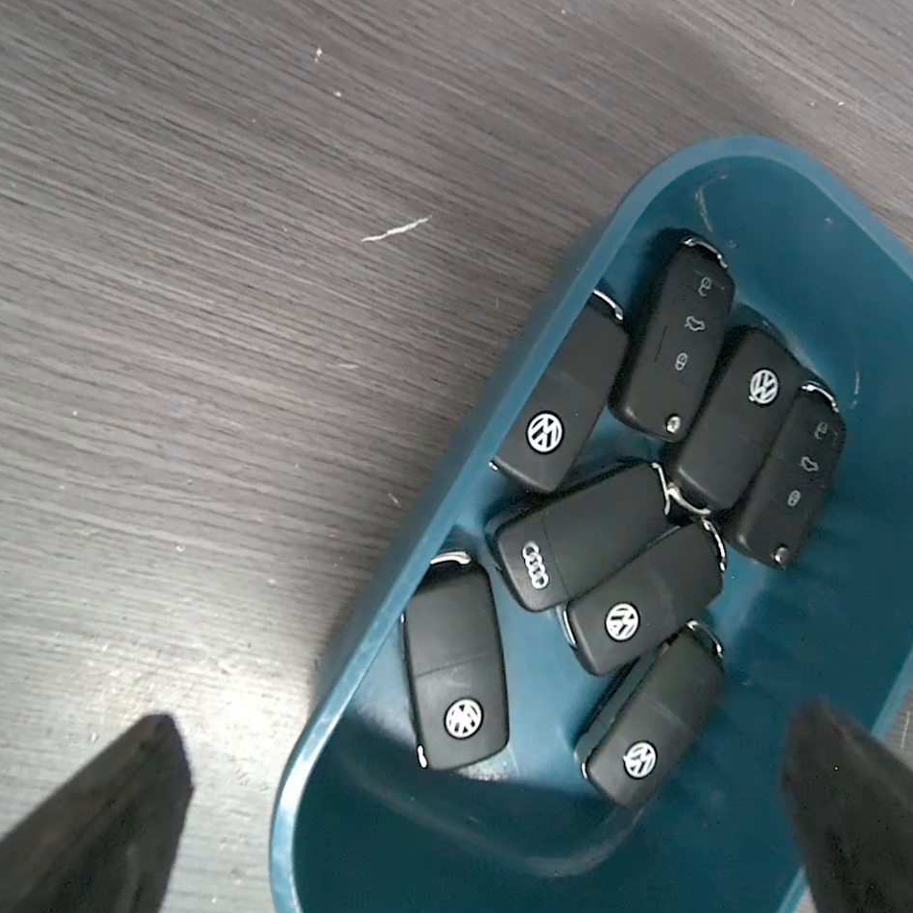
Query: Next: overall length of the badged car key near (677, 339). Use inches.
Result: Maybe 2.6 in.
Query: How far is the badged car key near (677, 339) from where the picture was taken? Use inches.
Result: Around 8.9 in.
